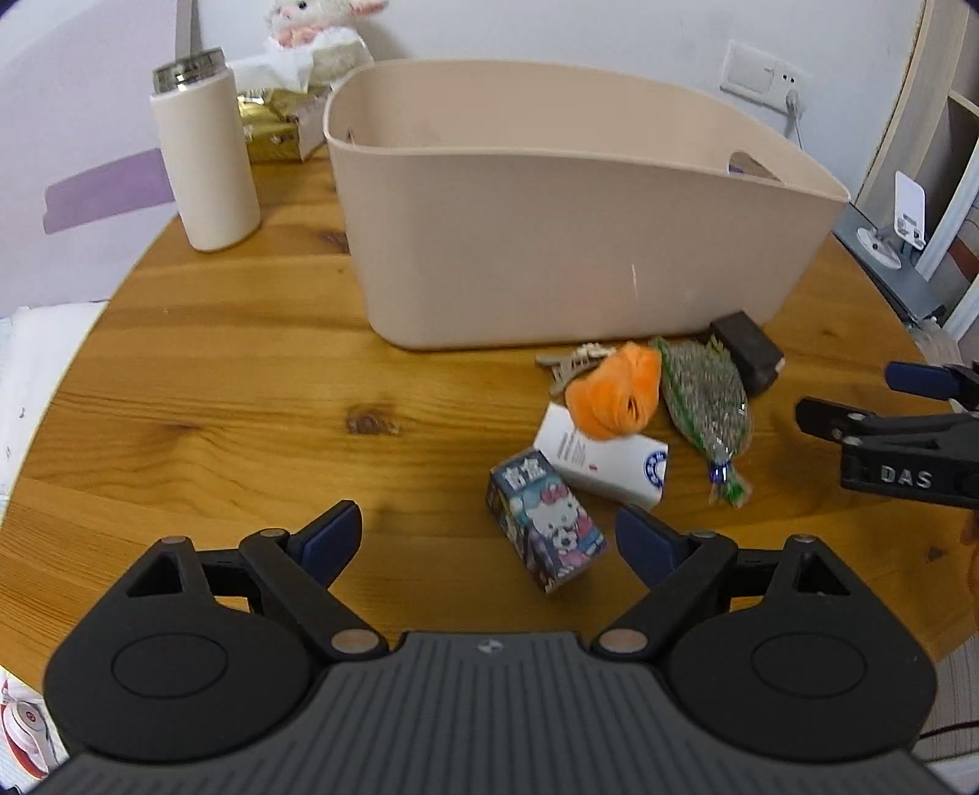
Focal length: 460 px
If someone assumed the small box @ <549, 528> was exactly as large as the beige plastic bin @ <514, 202>, would they overestimate or underestimate the size of the small box @ <549, 528>? Overestimate
Suppose the right arm holds the beige plastic bin @ <514, 202> and the left arm holds the small box @ <549, 528>, each across its width. Which arm has its fingers closer together, left arm or right arm? Left arm
